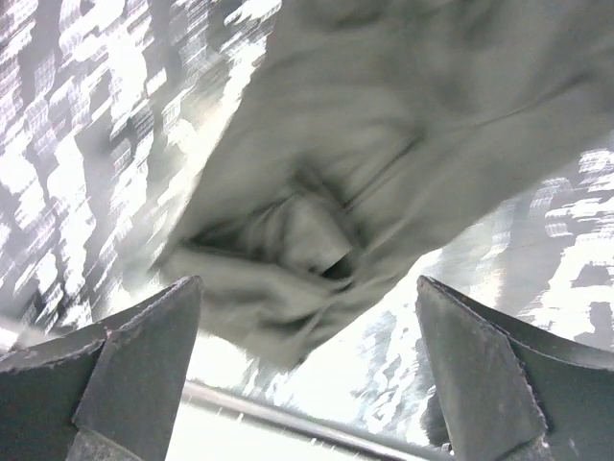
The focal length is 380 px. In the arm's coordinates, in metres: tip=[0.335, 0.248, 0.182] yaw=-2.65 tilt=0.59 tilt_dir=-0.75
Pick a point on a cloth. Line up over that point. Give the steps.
Cloth: at (418, 110)
Where the gripper would land: (352, 194)
Gap right in the picture ≈ 0.048 m
Gap up in the picture ≈ 0.064 m
Picture right, in the arm's axes = (cos(yaw), sin(yaw)) = (cos(-2.65), sin(-2.65)) = (-0.882, -0.472)
Picture up, in the arm's axes = (-sin(yaw), cos(yaw)) = (0.472, -0.882)
Move = gap right × picture right + gap up × picture up = 0.048 × (-0.882, -0.472) + 0.064 × (0.472, -0.882) = (-0.012, -0.079) m
New position = tip + move = (0.335, 0.248) + (-0.012, -0.079) = (0.323, 0.169) m
Distance to move = √((-0.012)² + (-0.079)²) = 0.080 m
Lined up already (within 0.02 m)? 0.080 ≥ 0.02, so no
